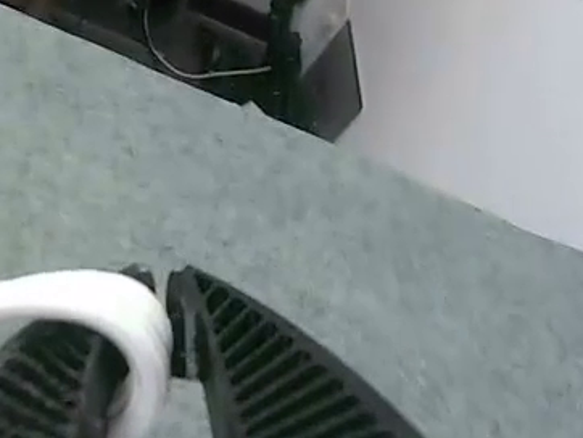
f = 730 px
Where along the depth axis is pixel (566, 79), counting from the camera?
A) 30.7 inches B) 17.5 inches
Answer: A
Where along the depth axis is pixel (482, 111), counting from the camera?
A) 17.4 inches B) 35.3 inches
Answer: B
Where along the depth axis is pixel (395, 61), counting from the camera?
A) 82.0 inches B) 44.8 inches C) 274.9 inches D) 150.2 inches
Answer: B
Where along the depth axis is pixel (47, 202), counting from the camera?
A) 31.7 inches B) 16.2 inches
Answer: B
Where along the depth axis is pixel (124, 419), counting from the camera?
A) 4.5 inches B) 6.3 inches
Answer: A
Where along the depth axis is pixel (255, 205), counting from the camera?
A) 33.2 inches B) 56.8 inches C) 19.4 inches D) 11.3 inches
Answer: C
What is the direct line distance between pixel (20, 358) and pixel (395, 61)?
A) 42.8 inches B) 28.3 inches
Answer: A
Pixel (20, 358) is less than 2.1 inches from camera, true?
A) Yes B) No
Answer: B
